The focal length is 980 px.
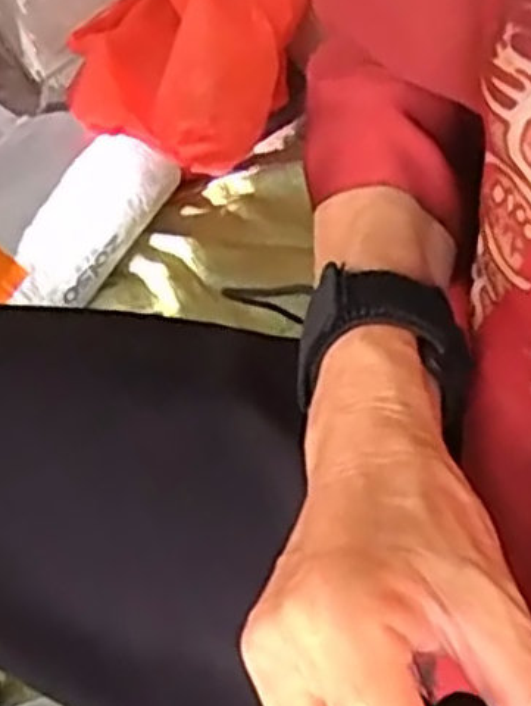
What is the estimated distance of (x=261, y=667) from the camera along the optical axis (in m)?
0.240

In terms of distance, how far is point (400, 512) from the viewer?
0.827 ft

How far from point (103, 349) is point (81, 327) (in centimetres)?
1.4

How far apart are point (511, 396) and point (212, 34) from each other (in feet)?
1.829

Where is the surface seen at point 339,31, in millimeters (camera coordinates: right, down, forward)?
(27, -117, 350)

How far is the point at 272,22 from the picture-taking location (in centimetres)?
82.3

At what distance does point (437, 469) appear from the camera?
26.7cm

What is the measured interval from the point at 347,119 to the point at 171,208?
0.558 meters

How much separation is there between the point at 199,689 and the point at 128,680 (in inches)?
1.14

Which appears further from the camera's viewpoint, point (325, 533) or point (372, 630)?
point (325, 533)

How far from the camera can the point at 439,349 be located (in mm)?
306

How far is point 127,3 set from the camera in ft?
3.131

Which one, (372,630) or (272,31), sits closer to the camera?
(372,630)

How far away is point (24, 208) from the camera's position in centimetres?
79.2

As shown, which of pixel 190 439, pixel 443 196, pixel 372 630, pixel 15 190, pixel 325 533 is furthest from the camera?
pixel 15 190

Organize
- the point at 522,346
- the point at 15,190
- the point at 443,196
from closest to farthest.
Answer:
the point at 522,346 → the point at 443,196 → the point at 15,190

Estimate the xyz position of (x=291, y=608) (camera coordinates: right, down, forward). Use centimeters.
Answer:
(0.6, 5.8, 23.1)

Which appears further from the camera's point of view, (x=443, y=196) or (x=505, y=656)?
(x=443, y=196)

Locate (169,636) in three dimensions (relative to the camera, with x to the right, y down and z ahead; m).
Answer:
(-0.038, 0.113, 0.407)

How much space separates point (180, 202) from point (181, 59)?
0.172m

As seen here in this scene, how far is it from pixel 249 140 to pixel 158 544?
50.7cm

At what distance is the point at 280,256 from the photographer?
34.28 inches

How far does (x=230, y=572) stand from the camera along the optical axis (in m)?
0.412
